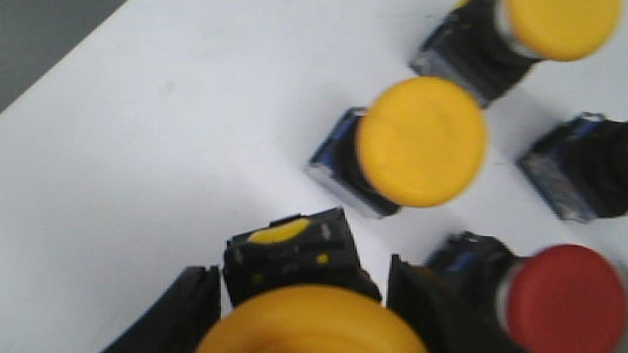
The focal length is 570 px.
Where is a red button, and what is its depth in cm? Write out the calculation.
Location: (566, 305)
Edges: (518, 271), (618, 340)
Apparent size = √((618 - 518)² + (340 - 271)²) = 121 px
Real size ≈ 3.5 cm
Depth = focal length · real size / apparent size = 570 · 3.5 / 121 = 16.5 cm
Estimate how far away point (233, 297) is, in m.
0.120
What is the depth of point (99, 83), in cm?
21.9
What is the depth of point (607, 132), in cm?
20.8
